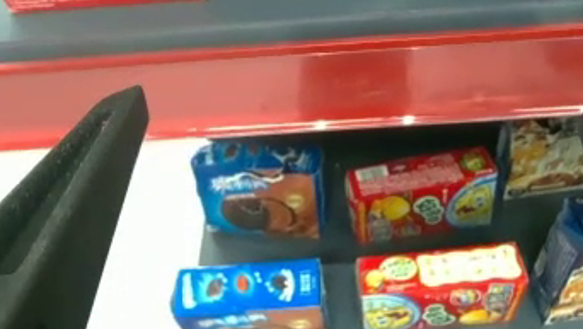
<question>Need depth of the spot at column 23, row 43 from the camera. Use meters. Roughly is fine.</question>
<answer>0.25 m</answer>
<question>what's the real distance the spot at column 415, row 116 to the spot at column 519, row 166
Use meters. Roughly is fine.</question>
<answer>0.40 m</answer>
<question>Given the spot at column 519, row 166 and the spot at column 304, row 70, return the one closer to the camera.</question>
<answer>The spot at column 304, row 70</answer>
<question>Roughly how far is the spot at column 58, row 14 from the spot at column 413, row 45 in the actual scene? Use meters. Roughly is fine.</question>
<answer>0.16 m</answer>
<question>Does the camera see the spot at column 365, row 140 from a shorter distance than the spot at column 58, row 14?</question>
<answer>No</answer>
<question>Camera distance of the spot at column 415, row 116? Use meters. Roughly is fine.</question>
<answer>0.24 m</answer>
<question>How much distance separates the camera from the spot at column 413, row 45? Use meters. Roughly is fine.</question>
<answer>0.23 m</answer>
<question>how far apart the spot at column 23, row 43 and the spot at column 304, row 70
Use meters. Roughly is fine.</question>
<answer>0.13 m</answer>
